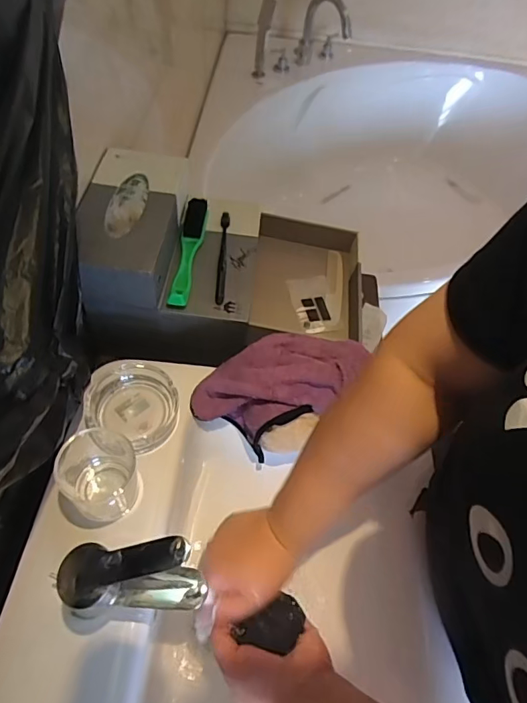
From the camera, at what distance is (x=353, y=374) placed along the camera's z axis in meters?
0.542

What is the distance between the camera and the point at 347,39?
5.810 feet

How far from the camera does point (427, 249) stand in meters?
2.232

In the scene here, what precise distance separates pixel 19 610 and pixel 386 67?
2113 millimetres

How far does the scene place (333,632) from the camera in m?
0.506

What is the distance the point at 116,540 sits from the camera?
1.572 feet

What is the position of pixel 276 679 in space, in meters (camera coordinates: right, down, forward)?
(0.011, 0.278, 0.400)

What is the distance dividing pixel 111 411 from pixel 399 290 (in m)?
0.806

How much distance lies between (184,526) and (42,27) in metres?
0.550

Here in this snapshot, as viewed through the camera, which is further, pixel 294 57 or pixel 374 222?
pixel 374 222

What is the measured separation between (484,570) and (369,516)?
0.314 meters

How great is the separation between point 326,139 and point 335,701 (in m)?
1.893

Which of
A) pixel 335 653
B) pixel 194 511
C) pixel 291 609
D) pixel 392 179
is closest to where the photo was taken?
pixel 291 609

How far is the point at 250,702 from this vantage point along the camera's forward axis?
0.399 meters

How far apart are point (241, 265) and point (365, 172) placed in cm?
157.5

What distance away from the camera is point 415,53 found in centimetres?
193.7

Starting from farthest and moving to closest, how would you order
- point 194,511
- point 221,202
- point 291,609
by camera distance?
point 221,202 → point 194,511 → point 291,609

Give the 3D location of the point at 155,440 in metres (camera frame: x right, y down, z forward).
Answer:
(-0.125, 0.103, 0.528)

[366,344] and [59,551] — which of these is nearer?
[59,551]

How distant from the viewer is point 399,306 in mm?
1133

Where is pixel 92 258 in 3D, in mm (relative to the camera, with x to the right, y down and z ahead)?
(-205, -112, 532)

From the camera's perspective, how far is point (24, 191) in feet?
1.141

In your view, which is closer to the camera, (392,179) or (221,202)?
(221,202)
